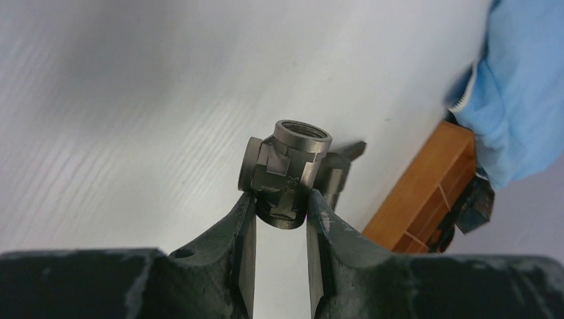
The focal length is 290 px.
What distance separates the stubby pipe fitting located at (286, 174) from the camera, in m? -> 0.126 metres
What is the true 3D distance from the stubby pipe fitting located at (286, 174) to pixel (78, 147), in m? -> 0.102 metres
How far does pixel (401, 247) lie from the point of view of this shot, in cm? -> 47.6 centimetres
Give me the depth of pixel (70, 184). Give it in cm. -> 14.3 centimetres
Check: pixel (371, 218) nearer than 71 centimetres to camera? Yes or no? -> yes
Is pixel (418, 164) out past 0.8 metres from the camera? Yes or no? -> no
